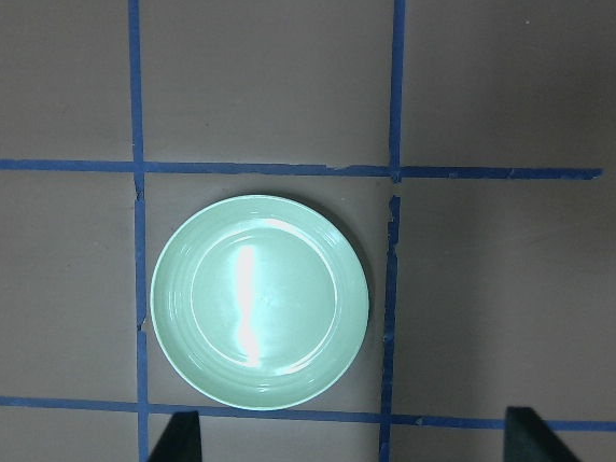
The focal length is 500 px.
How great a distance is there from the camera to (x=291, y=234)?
47.2 cm

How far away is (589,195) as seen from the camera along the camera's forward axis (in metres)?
0.454

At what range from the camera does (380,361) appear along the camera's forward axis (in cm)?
48.3

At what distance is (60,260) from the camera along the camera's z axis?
492mm

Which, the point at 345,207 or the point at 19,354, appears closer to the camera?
the point at 345,207

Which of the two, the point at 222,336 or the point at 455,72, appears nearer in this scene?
the point at 455,72

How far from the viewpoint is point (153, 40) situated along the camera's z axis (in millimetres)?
463

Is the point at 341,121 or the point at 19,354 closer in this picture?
the point at 341,121

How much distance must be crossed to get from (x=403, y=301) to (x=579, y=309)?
16.5cm

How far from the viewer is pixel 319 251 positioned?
18.51 inches

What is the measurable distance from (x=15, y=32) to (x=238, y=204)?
26.4cm

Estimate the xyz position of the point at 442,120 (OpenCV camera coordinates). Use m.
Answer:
(0.122, -0.101, 0.455)

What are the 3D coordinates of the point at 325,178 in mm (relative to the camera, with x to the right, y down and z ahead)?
(17, -49, 467)

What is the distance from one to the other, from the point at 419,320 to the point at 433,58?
242 millimetres

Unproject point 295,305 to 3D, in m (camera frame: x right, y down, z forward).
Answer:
(-0.012, 0.072, 0.479)

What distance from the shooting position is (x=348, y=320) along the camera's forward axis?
47.3 centimetres

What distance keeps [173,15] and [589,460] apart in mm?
582

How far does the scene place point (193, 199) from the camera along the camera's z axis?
47.7 cm

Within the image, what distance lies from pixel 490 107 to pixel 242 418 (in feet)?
1.252

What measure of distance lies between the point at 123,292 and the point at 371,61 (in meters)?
0.323

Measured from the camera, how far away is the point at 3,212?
0.490 metres
